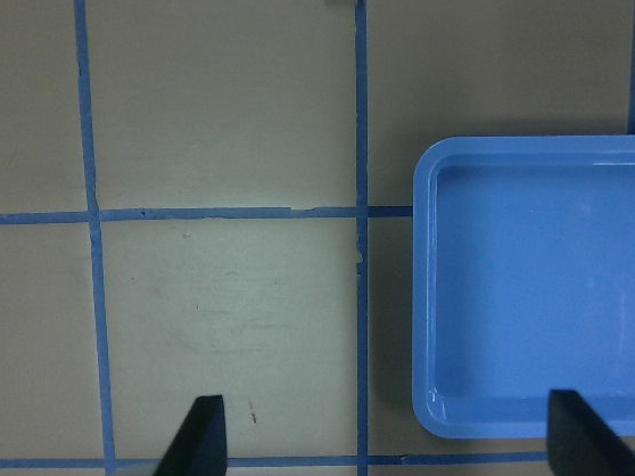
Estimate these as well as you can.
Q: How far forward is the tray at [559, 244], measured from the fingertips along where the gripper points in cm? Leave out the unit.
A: 31.8
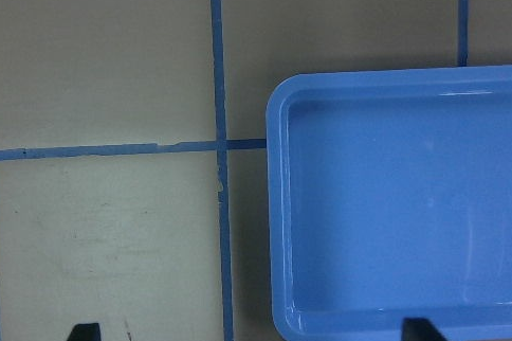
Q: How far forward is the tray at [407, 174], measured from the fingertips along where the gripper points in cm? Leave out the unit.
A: 33.6
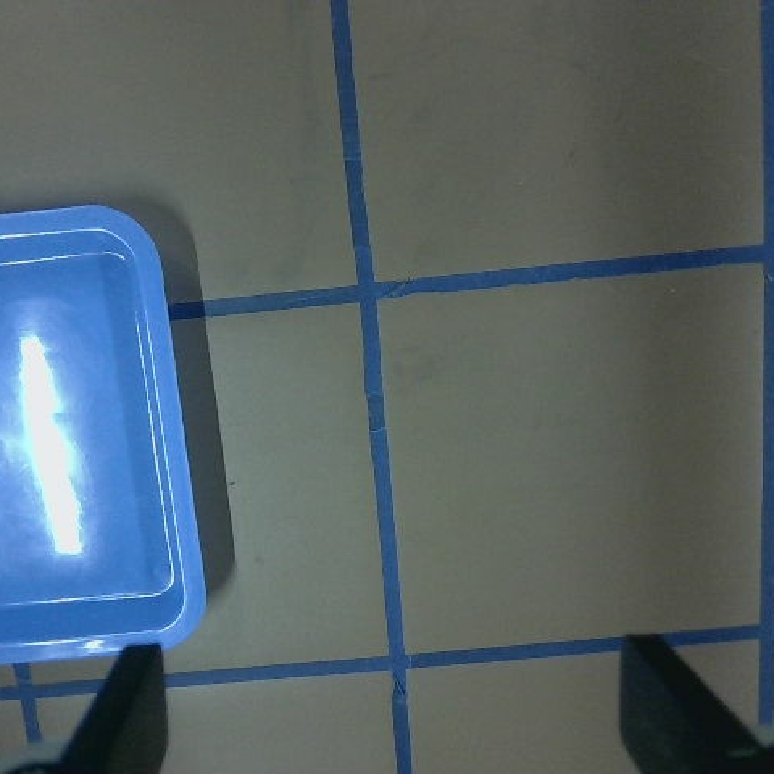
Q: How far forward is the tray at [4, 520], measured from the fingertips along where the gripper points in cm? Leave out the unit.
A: 30.5
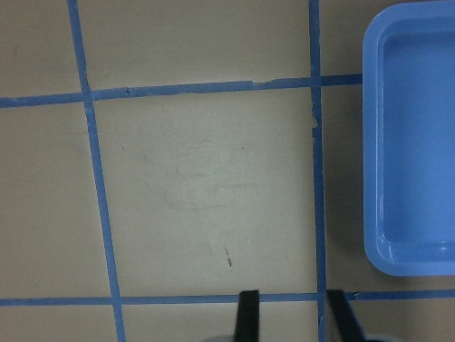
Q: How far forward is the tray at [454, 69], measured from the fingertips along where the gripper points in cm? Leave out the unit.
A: 26.9
